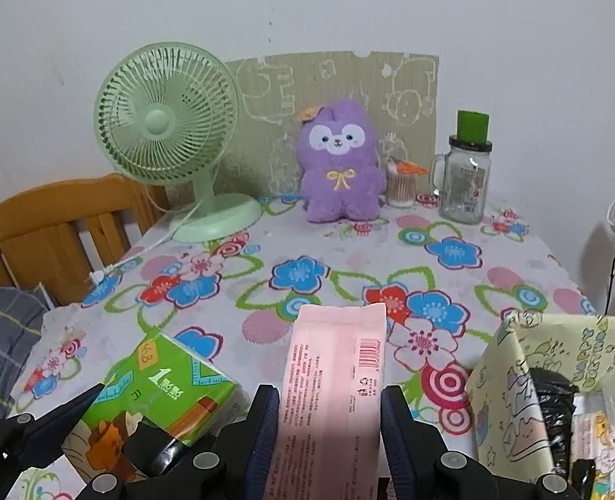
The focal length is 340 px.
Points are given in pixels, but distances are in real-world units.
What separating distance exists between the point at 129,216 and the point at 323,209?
0.478 m

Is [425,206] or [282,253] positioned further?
[425,206]

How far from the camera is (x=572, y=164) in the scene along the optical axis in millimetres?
571

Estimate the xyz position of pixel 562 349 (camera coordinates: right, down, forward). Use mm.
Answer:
(185, 64, 190)

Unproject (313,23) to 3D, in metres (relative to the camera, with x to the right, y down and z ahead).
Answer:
(0.003, -0.416, 0.524)

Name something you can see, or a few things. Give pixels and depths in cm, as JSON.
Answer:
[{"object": "patterned open box", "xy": [610, 407], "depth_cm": 16.2}, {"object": "pink tissue pack", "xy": [332, 407], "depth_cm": 11.1}, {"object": "green pack", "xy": [165, 407], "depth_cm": 10.6}]

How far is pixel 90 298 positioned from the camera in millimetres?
435

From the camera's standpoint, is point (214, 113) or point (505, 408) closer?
point (505, 408)

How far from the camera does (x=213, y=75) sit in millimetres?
401

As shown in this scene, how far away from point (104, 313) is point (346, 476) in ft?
1.371

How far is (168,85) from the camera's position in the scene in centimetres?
39.0

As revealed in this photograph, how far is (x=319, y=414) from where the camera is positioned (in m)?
0.110

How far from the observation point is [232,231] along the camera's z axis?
55.6 cm

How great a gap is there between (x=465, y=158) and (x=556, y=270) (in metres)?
0.220

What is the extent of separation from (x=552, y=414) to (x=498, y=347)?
0.063m

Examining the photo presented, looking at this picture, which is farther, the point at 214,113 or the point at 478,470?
the point at 214,113

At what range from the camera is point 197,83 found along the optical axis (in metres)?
0.396

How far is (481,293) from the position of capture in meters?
0.367
